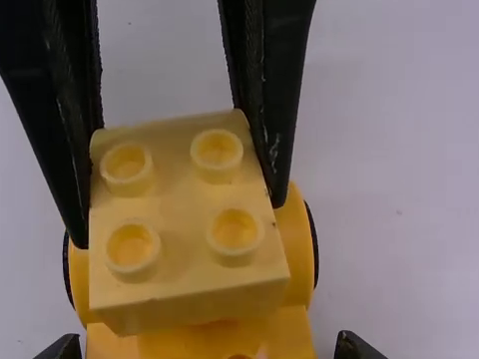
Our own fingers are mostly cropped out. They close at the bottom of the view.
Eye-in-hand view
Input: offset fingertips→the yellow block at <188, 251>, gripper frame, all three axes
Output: left 0.004m; up 0.035m; back 0.009m
